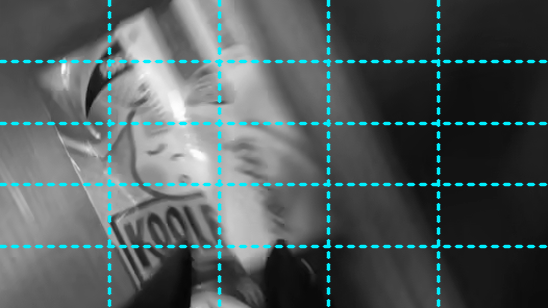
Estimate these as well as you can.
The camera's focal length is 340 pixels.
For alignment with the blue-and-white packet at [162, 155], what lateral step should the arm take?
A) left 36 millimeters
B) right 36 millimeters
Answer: A
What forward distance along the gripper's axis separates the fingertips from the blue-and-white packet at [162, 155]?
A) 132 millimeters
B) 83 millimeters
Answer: B
